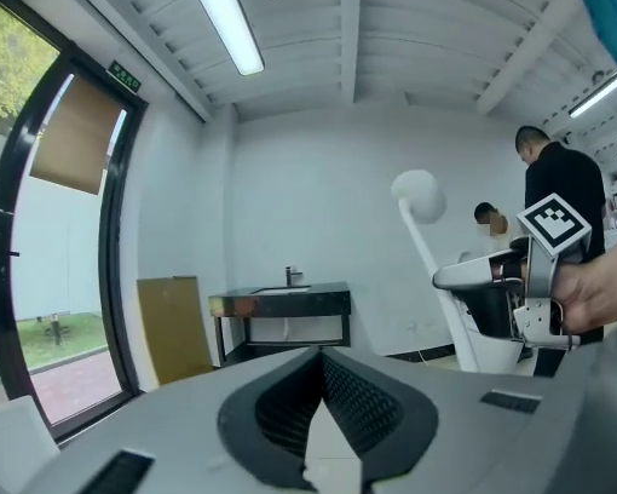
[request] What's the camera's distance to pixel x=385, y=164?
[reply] 1.679 m
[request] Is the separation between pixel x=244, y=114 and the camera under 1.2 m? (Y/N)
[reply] N
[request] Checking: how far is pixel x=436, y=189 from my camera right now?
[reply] 0.283 m
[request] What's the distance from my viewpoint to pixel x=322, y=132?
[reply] 1.810 m
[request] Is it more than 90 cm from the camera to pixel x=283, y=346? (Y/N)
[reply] Y
